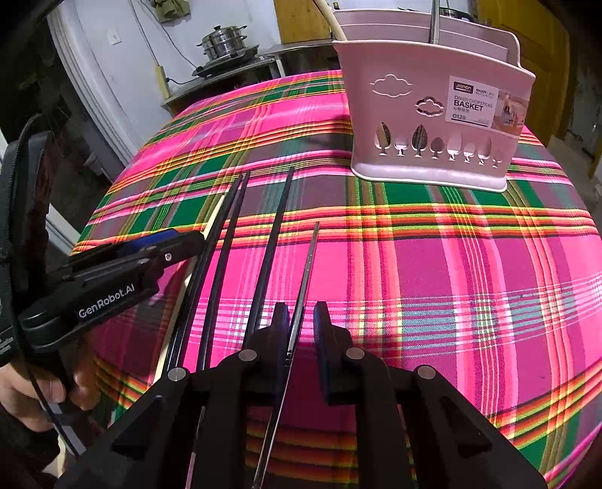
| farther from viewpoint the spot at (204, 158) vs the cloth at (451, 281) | the spot at (204, 158) |
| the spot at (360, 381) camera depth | 6.8 cm |
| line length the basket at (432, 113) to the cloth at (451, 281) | 11.1 cm |
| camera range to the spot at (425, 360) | 9.8 cm |
